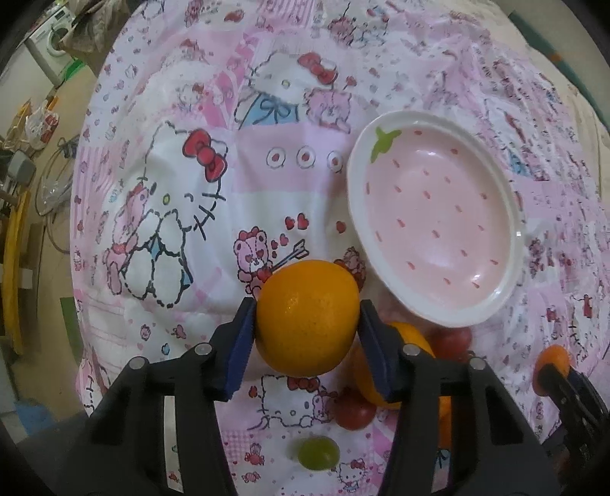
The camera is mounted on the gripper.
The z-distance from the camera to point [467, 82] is 9 in.
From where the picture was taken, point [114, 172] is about 6 in away.
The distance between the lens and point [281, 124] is 7 in.
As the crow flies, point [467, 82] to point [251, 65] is 13 in.
